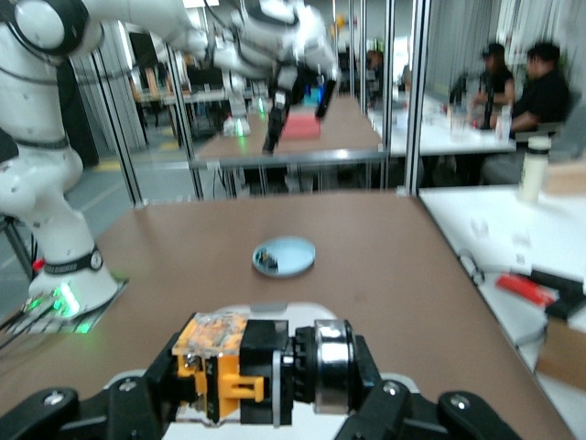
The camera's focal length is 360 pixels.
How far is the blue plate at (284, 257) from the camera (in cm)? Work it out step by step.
Real span ≈ 17.5 cm
Edges: (253, 257), (314, 257)
Span in the image = 314 - 253 = 61 px
Distance from the camera = focal length × real span / span in the image = 360 × 17.5 / 61 = 103.3 cm
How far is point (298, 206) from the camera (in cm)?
136.6
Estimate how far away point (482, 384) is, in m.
0.620
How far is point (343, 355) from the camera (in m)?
0.124
